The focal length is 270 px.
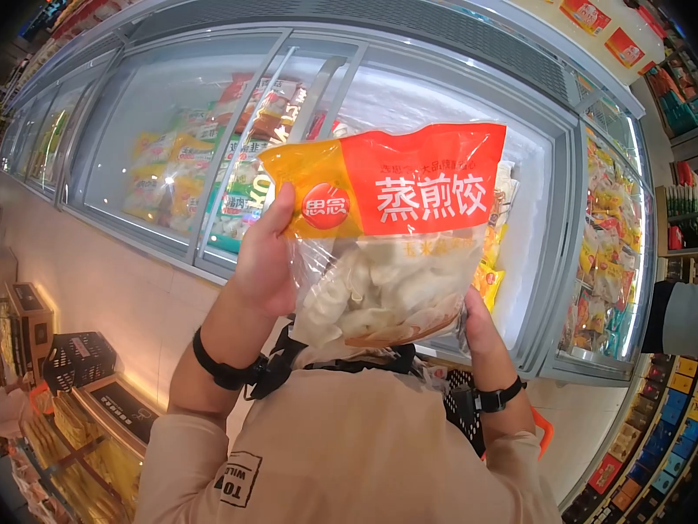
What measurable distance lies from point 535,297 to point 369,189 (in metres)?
0.558

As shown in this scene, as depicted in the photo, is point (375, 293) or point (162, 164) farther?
point (162, 164)

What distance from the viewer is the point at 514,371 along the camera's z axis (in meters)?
0.322

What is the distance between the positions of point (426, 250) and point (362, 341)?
0.110m

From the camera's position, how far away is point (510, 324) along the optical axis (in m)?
0.603

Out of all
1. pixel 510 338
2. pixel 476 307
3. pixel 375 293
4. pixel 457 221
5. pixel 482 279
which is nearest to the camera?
pixel 457 221

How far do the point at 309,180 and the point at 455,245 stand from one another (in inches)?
5.75

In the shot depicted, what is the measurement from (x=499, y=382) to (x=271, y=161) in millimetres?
408

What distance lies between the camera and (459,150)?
0.705 feet

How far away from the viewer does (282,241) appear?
233mm

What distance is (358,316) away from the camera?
0.250 metres

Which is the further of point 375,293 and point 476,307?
point 476,307

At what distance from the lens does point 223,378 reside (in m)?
0.260

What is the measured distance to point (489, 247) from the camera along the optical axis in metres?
0.792

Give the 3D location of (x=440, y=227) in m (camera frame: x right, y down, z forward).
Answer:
(0.078, -0.030, 0.221)

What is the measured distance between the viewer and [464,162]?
0.714 ft

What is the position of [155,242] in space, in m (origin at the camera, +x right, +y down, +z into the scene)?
(-0.473, -0.052, 0.534)

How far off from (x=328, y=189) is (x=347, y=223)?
3.6cm

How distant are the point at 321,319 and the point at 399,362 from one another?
205 millimetres

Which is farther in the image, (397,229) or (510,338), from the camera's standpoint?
(510,338)

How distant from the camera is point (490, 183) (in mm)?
225

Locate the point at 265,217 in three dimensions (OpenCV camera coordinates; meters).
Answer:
(-0.071, -0.039, 0.221)

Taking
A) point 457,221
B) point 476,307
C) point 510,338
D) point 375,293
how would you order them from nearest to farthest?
point 457,221, point 375,293, point 476,307, point 510,338
